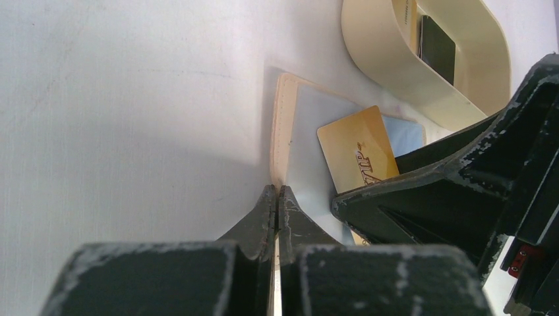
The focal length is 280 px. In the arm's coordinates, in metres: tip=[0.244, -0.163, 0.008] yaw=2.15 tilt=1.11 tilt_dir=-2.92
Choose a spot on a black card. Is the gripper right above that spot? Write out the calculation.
Black card: at (437, 39)
Where the gripper would land: (271, 192)
Offset right in the picture ≈ 0.175 m
Offset up in the picture ≈ 0.139 m
Picture right, in the arm's axes = (cos(yaw), sin(yaw)) = (cos(2.15), sin(2.15)) = (-0.547, 0.837)
Picture up, in the arm's axes = (-sin(yaw), cos(yaw)) = (-0.837, -0.547)
Move = offset right · picture right + offset up · picture up = 0.175 · (-0.547, 0.837) + 0.139 · (-0.837, -0.547) = (-0.212, 0.070) m
Target = tip + move = (0.244, -0.163) + (-0.212, 0.070) = (0.032, -0.093) m
Distance to move = √((-0.212)² + 0.070²) = 0.223 m
Lined up (within 0.02 m)? 0.223 ≥ 0.02, so no
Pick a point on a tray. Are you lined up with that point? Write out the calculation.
Tray: at (382, 59)
Where the gripper would land: (271, 192)
Offset right in the picture ≈ 0.067 m
Offset up in the picture ≈ 0.084 m
Picture right, in the arm's axes = (cos(yaw), sin(yaw)) = (cos(2.15), sin(2.15)) = (-0.547, 0.837)
Picture up, in the arm's axes = (-sin(yaw), cos(yaw)) = (-0.837, -0.547)
Move = offset right · picture right + offset up · picture up = 0.067 · (-0.547, 0.837) + 0.084 · (-0.837, -0.547) = (-0.107, 0.010) m
Target = tip + move = (0.244, -0.163) + (-0.107, 0.010) = (0.137, -0.153) m
Distance to move = √((-0.107)² + 0.010²) = 0.107 m
Lined up (within 0.02 m)? 0.107 ≥ 0.02, so no
